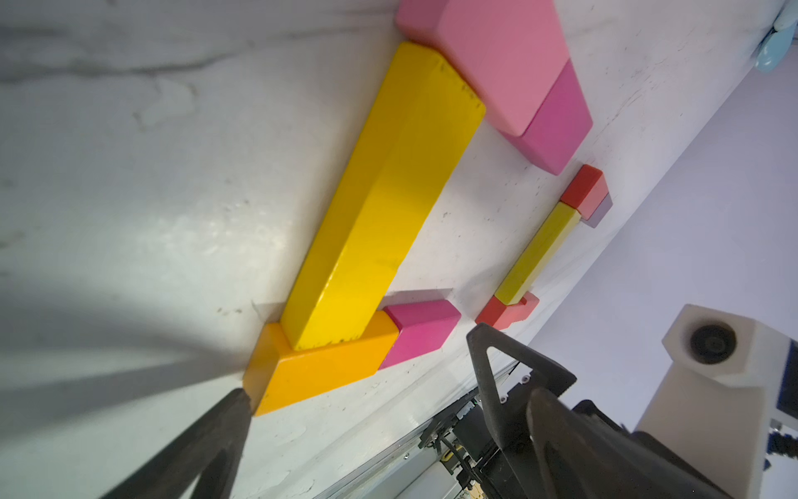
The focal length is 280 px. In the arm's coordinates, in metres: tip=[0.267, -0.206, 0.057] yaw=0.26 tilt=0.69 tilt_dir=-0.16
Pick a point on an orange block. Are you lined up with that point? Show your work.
Orange block: pixel (328, 367)
Where the gripper would land if lowered straight down: (352, 344)
Error right in the image ~ -0.010 m
Error up in the image ~ -0.004 m
Image right, in the arm's axes = (cos(yaw), sin(yaw)) = (cos(0.26), sin(0.26)) = (0.966, 0.257)
Image up, in the arm's axes = (-sin(yaw), cos(yaw)) = (-0.257, 0.966)
Move = error right * image right + error up * image up = -0.010 * (0.966, 0.257) + (-0.004) * (-0.257, 0.966) = (-0.009, -0.006) m
New position = tip + move = (0.267, -0.206) + (-0.009, -0.006) = (0.258, -0.212) m
Distance to move = sqrt((-0.009)**2 + (-0.006)**2) = 0.011 m
Lined up (within 0.02 m)? 0.011 < 0.02, so yes
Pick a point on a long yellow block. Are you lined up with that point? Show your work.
Long yellow block: pixel (379, 194)
Where the gripper would land if lowered straight down: (352, 344)
Error right in the image ~ 0.015 m
Error up in the image ~ 0.060 m
Image right, in the arm's axes = (cos(yaw), sin(yaw)) = (cos(0.26), sin(0.26)) = (0.966, 0.257)
Image up, in the arm's axes = (-sin(yaw), cos(yaw)) = (-0.257, 0.966)
Move = error right * image right + error up * image up = 0.015 * (0.966, 0.257) + 0.060 * (-0.257, 0.966) = (-0.001, 0.062) m
New position = tip + move = (0.267, -0.206) + (-0.001, 0.062) = (0.266, -0.144) m
Distance to move = sqrt((-0.001)**2 + 0.062**2) = 0.062 m
Lined up (within 0.02 m)? 0.062 >= 0.02, so no
